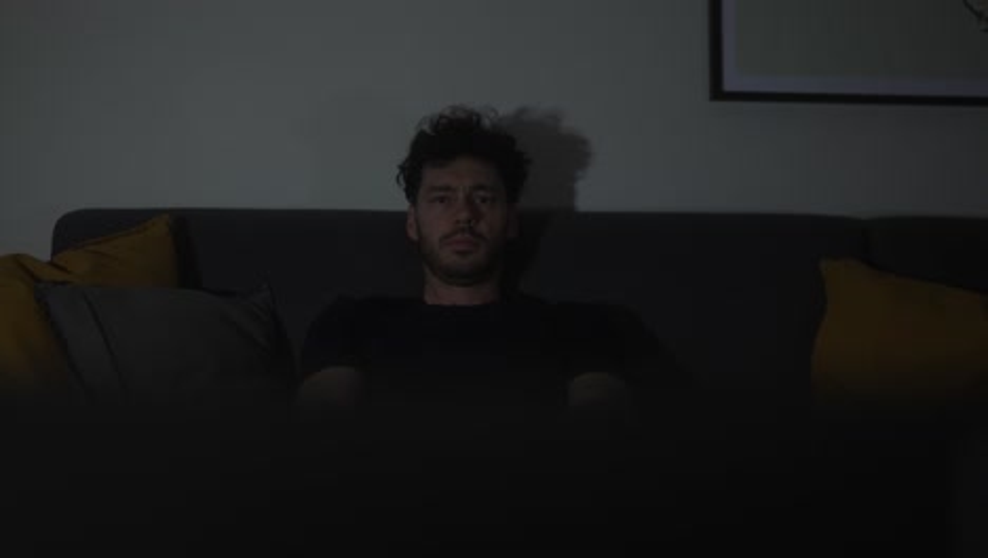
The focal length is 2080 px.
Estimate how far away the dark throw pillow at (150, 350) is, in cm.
273.1
